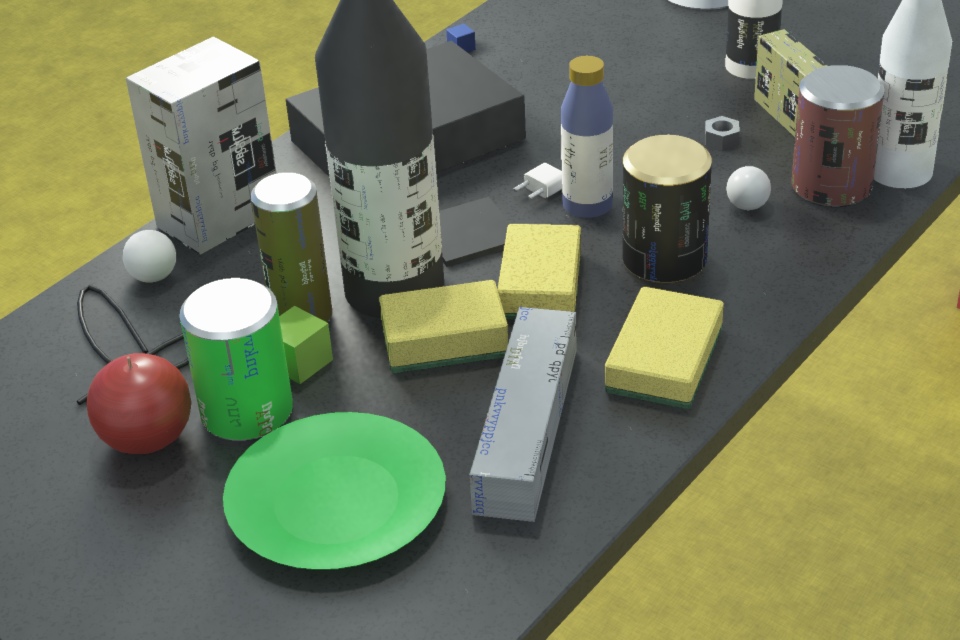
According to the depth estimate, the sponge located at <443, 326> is one hundred thirty-three centimetres from the camera.
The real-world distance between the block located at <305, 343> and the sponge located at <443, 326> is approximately eleven centimetres.
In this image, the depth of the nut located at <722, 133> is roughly one hundred fifty-seven centimetres.
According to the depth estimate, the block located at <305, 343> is one hundred thirty-two centimetres from the camera.
